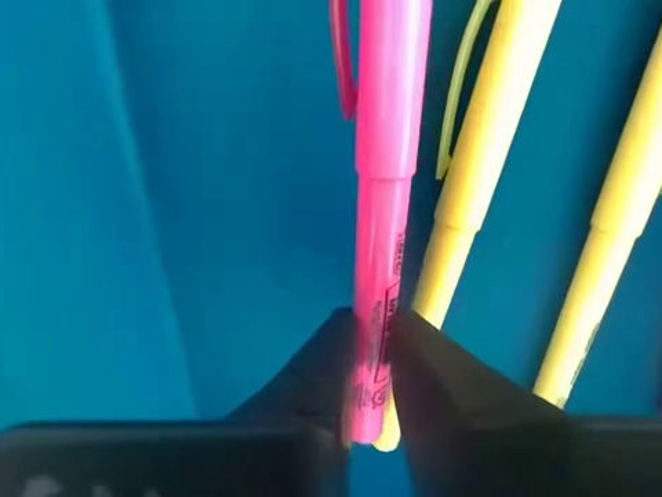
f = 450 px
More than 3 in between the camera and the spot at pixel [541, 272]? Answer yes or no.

yes

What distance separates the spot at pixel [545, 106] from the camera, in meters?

0.108 m

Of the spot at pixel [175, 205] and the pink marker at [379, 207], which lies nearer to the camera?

the pink marker at [379, 207]

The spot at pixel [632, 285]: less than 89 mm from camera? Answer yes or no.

no

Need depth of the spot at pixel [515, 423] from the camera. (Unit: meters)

0.056 m

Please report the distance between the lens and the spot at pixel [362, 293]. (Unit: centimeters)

9.5 cm

